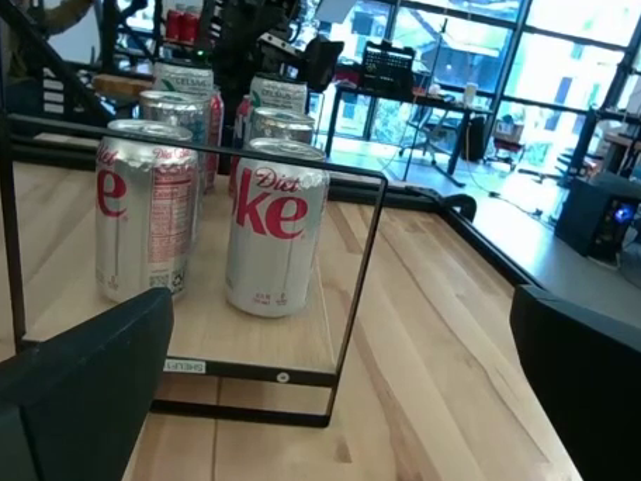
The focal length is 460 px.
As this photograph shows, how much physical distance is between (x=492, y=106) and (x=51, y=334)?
4.48 m

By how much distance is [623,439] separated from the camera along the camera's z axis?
7.5cm

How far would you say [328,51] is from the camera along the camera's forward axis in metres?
0.56

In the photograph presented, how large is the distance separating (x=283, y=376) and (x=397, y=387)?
0.11 m

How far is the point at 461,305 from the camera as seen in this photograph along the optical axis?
0.54 meters

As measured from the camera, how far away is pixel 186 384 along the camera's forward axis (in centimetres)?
31.8

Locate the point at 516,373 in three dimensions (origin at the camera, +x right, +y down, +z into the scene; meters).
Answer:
(0.176, 0.119, 0.417)

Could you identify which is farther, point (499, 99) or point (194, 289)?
point (499, 99)

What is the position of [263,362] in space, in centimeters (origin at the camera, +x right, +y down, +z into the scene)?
(-3.7, 7.9, 29.9)

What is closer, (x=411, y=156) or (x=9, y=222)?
(x=9, y=222)

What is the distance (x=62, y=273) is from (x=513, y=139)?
14.833 feet

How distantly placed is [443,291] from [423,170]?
3921 millimetres

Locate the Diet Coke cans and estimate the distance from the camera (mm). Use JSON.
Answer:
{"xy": [277, 222], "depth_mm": 309}

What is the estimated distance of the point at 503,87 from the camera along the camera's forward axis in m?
4.15

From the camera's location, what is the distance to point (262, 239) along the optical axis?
0.32 m

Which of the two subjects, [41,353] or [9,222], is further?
[9,222]

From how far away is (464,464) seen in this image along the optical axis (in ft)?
1.01

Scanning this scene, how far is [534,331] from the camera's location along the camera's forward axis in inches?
3.84
